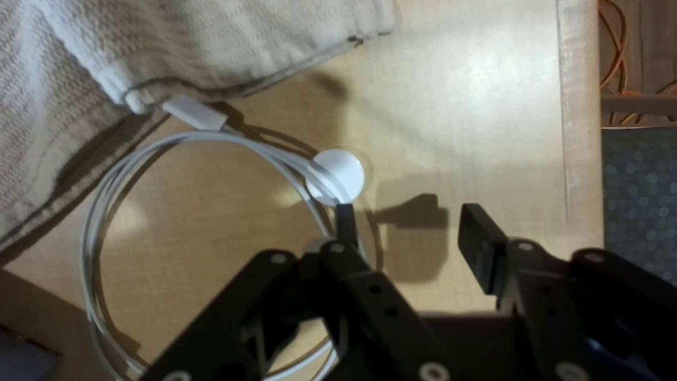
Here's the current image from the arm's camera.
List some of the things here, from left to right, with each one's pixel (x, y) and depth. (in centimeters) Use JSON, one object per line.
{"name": "beige towel", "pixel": [82, 82], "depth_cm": 15.9}
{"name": "white charging cable", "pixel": [210, 122], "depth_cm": 17.4}
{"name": "orange cable", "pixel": [620, 43], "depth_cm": 96.7}

